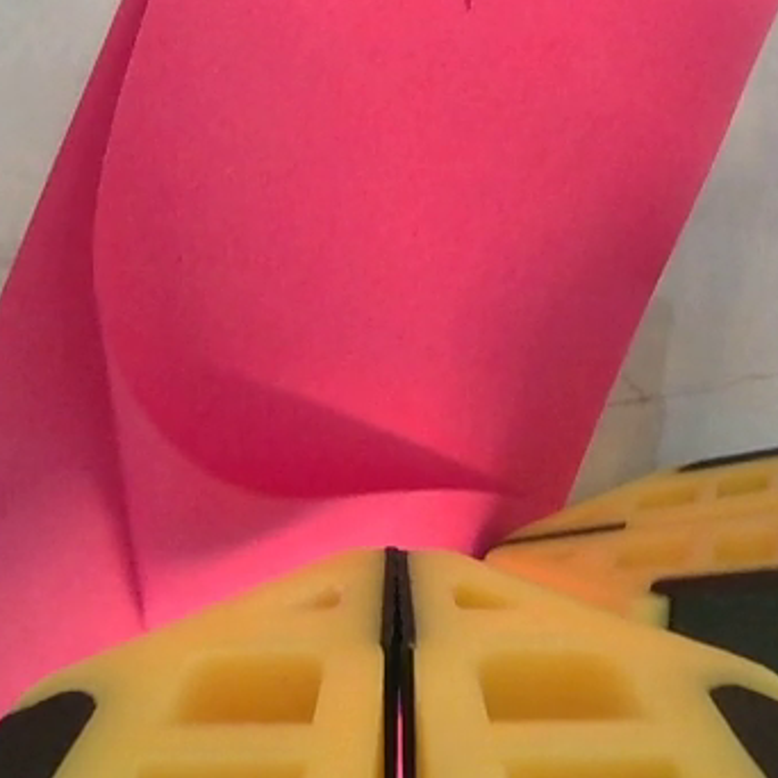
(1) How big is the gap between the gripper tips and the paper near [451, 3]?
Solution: 7.4 cm
